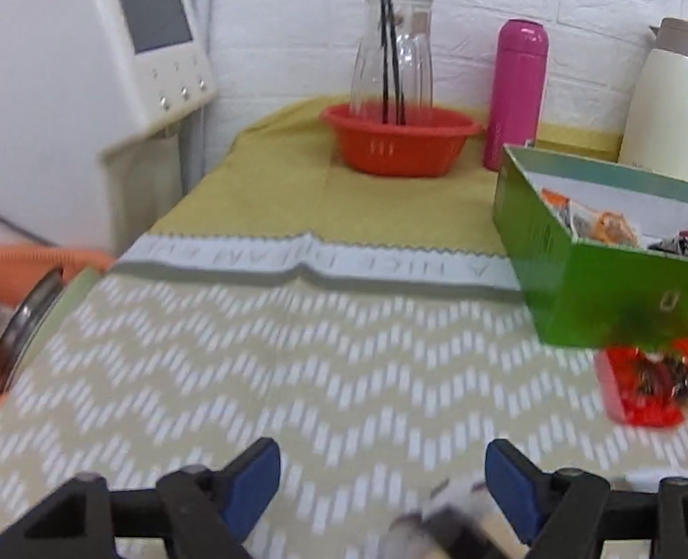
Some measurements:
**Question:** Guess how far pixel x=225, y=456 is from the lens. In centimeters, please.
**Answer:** 19.6

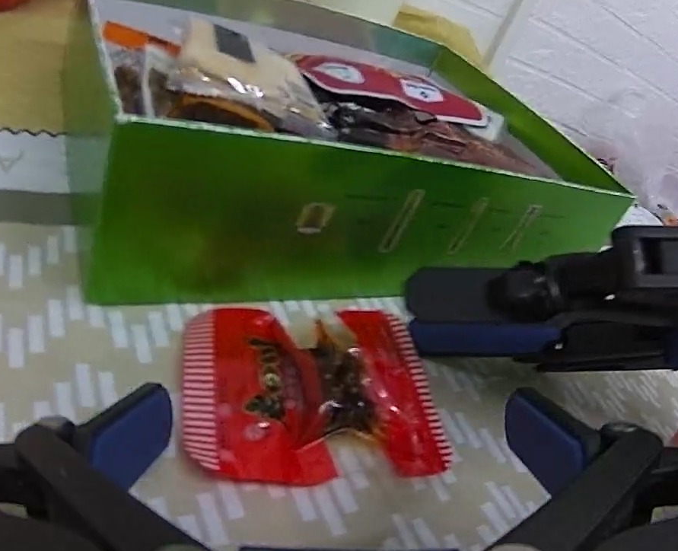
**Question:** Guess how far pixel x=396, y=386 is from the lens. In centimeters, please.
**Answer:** 19.1

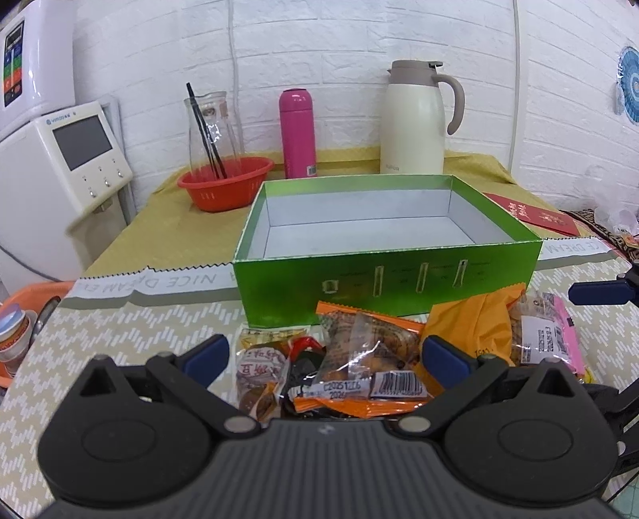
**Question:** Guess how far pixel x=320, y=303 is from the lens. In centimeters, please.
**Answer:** 19.2

